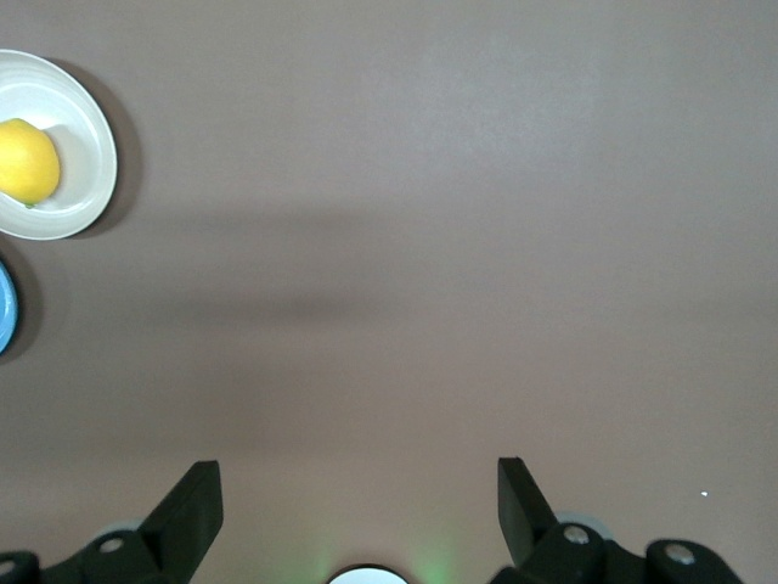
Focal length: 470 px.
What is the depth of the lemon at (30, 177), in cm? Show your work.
Physical size ≈ 8.8 cm
Edges: (30, 124), (30, 206)
Apparent size = 206 - 124 = 82 px
Depth = focal length * physical size / apparent size = 470 * 8.8 / 82 = 50.4 cm
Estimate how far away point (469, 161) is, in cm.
53.4
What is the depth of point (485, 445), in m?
0.637
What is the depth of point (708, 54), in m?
0.499
